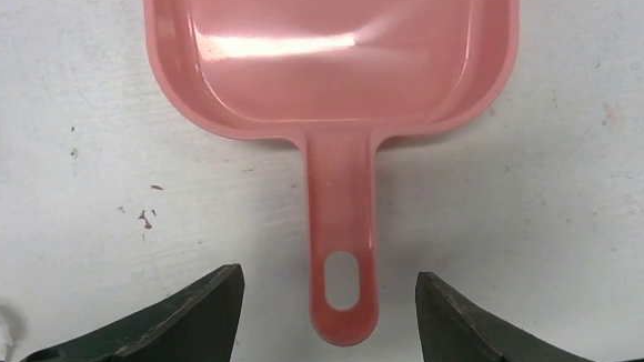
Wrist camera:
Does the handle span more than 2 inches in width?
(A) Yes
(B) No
(B) No
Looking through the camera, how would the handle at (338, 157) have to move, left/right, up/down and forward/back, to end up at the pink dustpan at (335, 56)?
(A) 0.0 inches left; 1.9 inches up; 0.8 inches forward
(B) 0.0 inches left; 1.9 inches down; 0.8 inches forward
(A) 0.0 inches left; 1.9 inches up; 0.8 inches forward
